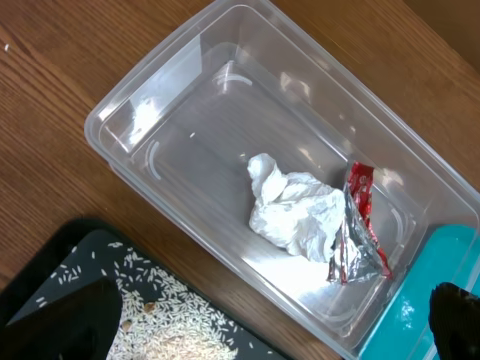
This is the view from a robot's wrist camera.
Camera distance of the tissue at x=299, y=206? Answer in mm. 316 mm
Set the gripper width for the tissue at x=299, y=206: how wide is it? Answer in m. 0.090 m
